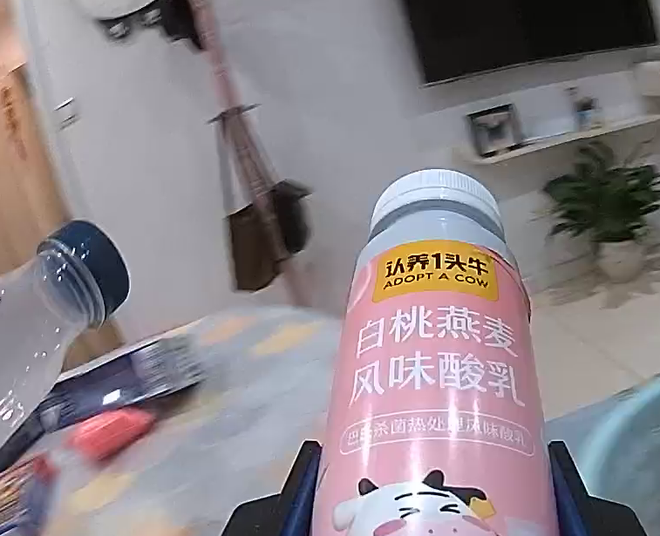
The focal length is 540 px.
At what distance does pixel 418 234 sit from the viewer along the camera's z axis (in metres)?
0.132

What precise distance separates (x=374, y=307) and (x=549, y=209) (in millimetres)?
2065

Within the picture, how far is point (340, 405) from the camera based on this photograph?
0.341ft

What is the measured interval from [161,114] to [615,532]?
1950mm

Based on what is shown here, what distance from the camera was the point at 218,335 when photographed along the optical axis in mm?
495

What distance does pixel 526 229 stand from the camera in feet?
6.565

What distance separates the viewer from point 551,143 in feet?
6.051

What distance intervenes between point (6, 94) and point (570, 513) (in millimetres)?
3969

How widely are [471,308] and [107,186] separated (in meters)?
1.970

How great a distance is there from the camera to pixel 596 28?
5.897 feet

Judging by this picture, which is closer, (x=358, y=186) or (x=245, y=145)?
(x=245, y=145)

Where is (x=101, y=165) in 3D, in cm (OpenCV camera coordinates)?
(-84.9, -38.7, 183.6)

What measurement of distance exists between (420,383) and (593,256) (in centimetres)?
219.1

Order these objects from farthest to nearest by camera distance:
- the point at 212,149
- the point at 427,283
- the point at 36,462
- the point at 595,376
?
the point at 212,149, the point at 595,376, the point at 36,462, the point at 427,283

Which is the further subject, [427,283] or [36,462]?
[36,462]

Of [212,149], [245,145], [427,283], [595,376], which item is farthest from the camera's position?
[212,149]

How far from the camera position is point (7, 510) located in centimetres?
30.3

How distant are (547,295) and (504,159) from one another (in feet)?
1.879

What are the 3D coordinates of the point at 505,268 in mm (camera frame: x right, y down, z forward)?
(42, 0, 127)

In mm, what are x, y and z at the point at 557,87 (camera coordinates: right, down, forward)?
(857, -734, 1904)

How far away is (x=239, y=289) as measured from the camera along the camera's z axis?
165.6cm

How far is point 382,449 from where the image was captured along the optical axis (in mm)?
88

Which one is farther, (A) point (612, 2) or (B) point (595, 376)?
(A) point (612, 2)
